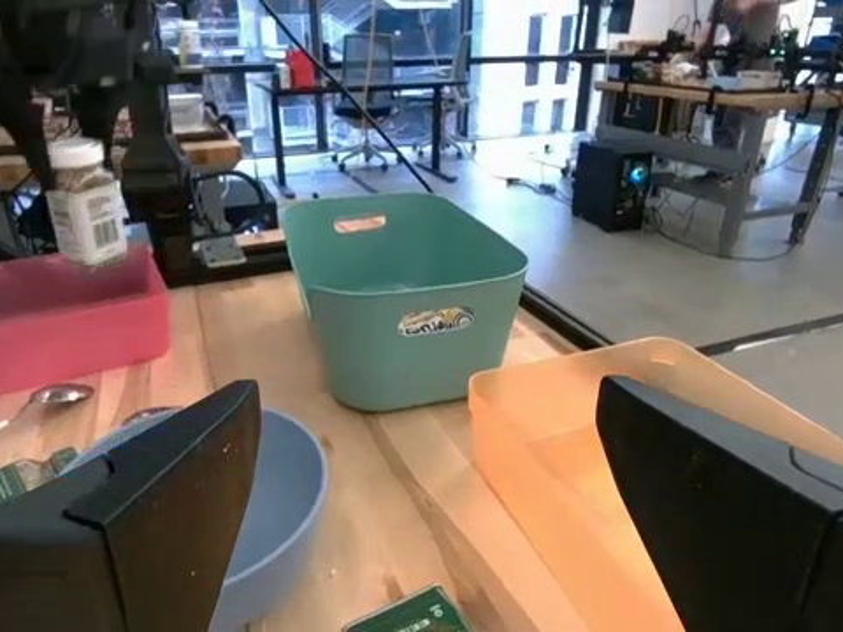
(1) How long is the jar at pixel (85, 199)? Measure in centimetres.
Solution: 11
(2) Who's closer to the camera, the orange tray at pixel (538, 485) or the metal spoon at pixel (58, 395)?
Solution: orange tray
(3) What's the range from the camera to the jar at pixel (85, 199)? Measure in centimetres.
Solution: 48
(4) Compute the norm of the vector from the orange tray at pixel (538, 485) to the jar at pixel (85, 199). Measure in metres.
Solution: 0.42
